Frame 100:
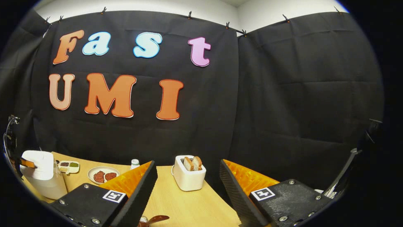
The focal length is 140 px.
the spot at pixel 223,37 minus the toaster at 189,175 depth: 0.467 metres
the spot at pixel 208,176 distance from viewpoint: 1.108 metres
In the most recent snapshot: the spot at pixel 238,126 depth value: 1.097 metres
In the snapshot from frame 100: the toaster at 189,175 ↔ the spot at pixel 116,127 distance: 0.603 metres
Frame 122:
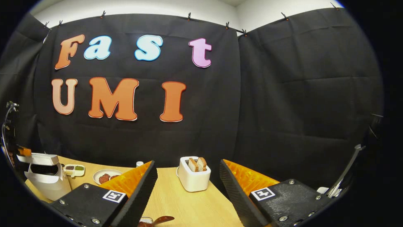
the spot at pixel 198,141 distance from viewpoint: 1.015 metres
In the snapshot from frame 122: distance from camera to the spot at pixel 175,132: 0.936 metres
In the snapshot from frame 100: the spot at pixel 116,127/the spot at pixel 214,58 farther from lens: the spot at pixel 214,58
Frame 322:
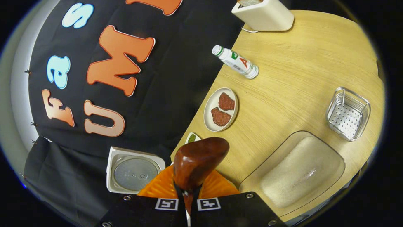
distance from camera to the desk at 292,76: 0.315 metres
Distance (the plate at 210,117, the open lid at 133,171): 0.431 metres
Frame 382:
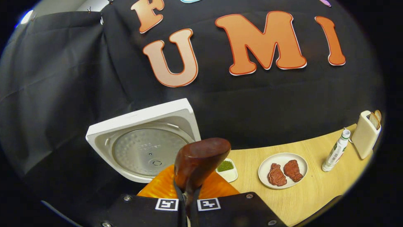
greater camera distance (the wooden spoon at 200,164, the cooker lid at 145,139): the cooker lid
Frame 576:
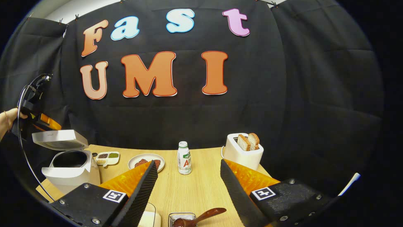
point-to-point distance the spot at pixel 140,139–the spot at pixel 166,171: 0.415 metres
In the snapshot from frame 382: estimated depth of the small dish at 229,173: 0.484 metres
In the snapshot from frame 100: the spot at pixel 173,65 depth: 0.865 metres
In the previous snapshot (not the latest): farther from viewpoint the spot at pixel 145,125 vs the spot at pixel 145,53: the spot at pixel 145,53
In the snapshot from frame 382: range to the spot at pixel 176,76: 0.646 metres
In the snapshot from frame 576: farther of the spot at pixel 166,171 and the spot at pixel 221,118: the spot at pixel 221,118
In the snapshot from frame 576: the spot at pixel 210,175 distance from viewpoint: 0.549 metres
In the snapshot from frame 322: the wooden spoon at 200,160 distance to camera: 0.076 metres
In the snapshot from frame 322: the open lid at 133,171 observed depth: 0.387 metres
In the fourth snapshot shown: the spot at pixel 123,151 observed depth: 0.210 metres
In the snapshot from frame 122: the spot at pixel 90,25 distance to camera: 0.526 metres
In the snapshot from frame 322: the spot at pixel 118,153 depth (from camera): 0.346 metres
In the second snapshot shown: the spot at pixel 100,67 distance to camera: 0.657 metres
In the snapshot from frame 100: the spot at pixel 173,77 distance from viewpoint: 0.879 metres
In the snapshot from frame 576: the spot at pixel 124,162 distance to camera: 0.620 metres
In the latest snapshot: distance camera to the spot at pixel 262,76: 0.839 metres
